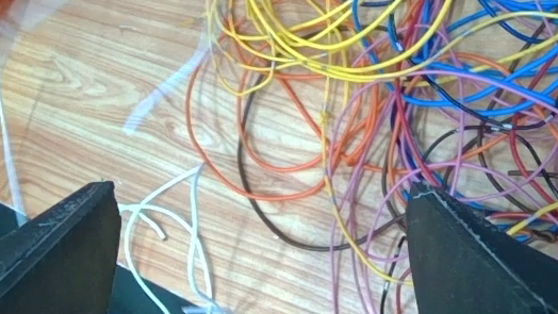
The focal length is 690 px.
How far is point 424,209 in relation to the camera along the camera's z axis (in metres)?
0.133

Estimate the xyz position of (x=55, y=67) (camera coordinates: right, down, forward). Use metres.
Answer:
(-0.130, -0.052, 0.395)

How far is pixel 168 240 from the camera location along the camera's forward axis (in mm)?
333

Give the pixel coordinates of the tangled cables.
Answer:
(550, 31)

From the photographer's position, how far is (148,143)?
35.0 centimetres

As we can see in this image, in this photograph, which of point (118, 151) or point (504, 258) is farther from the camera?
point (118, 151)

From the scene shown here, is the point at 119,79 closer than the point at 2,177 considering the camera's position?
Yes

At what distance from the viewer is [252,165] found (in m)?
0.316

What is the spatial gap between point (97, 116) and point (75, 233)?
26.5cm

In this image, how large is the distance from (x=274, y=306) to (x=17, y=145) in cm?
19.6

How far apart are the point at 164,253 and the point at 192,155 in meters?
0.049

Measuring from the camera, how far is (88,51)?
0.383 meters

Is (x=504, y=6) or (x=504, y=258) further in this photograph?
(x=504, y=6)

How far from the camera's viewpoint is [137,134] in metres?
0.354

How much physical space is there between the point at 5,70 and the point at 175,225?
0.170 metres

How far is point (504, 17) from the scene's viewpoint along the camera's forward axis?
24.3cm

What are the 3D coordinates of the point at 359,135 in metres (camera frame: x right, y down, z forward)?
(0.033, -0.009, 0.290)

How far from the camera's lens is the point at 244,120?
0.321 meters
